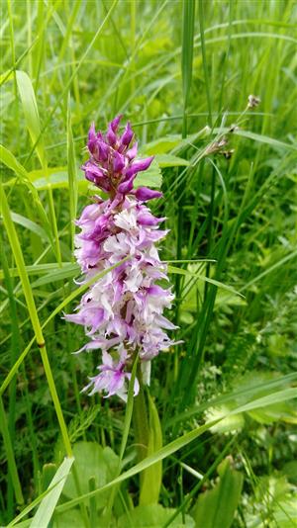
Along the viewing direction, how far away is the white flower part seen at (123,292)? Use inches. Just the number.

13.8

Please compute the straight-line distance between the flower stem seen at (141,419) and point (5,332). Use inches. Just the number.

4.1

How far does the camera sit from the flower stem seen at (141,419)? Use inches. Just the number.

15.0

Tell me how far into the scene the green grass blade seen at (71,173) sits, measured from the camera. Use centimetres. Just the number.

36.0

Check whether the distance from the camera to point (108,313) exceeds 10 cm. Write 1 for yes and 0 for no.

1

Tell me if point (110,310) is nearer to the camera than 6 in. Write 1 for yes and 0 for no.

0

